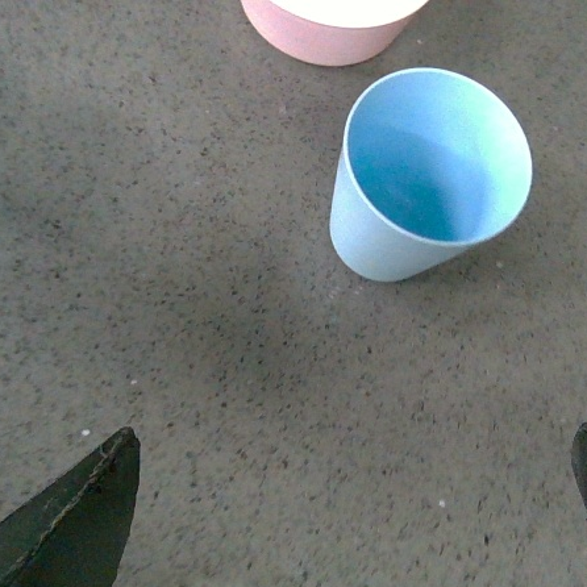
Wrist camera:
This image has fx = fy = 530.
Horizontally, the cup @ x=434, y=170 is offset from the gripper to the right.
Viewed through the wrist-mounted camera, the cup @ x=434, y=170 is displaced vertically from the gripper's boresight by 6mm up.
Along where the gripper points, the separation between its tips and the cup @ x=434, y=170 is 182mm.
